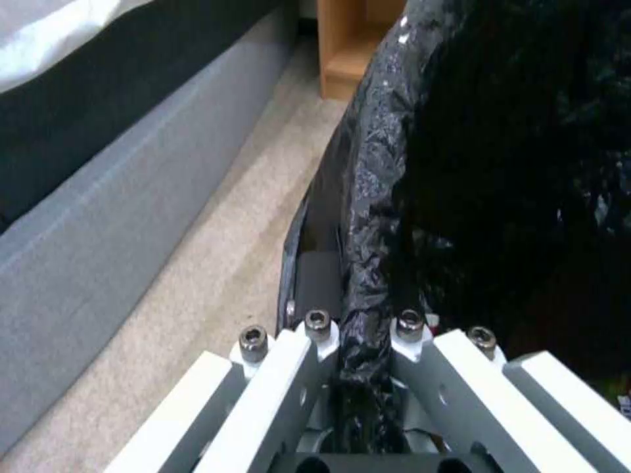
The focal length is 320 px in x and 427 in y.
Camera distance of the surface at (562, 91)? 16.5cm
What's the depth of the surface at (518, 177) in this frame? 19.3cm
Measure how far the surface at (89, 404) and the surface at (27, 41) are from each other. 35.5cm
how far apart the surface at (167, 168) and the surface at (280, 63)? 53.4cm
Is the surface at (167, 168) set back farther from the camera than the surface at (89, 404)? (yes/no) Yes
